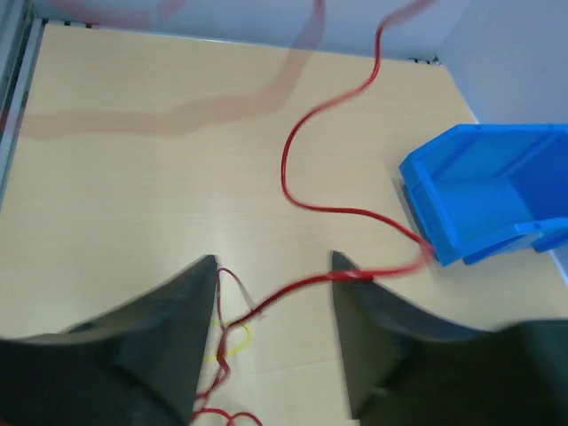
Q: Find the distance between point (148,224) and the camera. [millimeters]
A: Its depth is about 389 mm.
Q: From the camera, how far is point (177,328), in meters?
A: Roughly 0.087 m from the viewpoint.
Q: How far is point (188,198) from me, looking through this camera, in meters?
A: I'd say 0.418 m.
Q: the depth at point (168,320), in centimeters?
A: Close to 8.1 cm.
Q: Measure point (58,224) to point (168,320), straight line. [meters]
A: Best guess: 0.355 m.
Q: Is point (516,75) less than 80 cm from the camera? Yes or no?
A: Yes.
